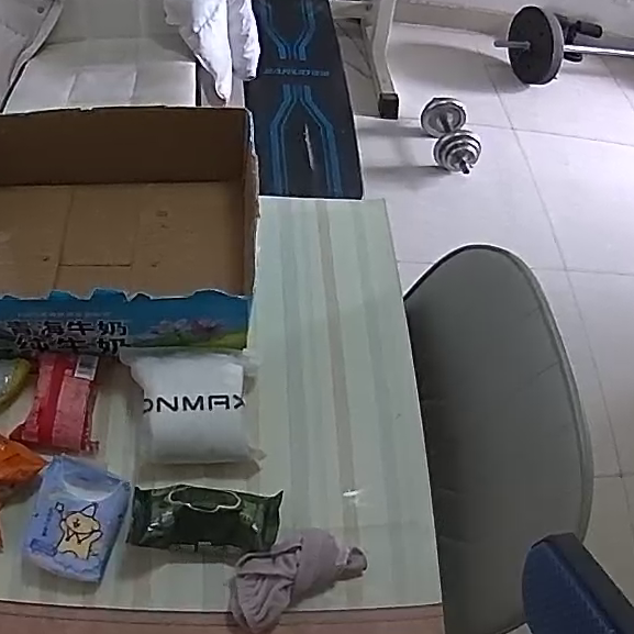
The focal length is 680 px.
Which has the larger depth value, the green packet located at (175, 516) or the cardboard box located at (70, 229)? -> The cardboard box
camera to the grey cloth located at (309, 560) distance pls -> Approximately 0.561 m
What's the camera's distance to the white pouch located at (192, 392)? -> Approximately 0.609 m
